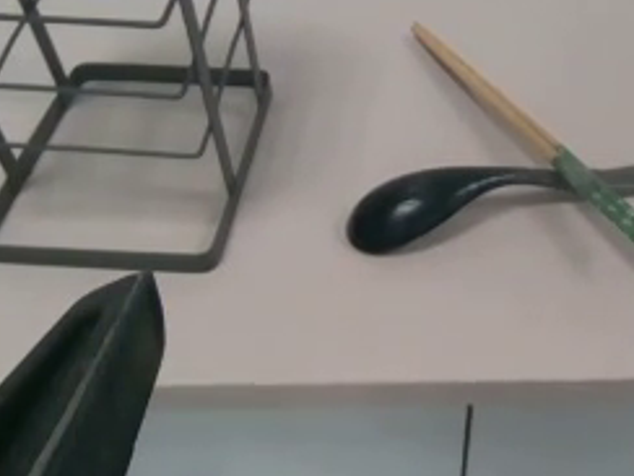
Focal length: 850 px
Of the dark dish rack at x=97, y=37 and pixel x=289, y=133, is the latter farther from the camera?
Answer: Nope.
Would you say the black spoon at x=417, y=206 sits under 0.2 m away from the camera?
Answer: Nope.
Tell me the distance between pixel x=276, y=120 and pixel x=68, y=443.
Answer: ~0.396 m
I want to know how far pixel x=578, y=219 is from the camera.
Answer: The camera is 0.410 m from pixel x=578, y=219.
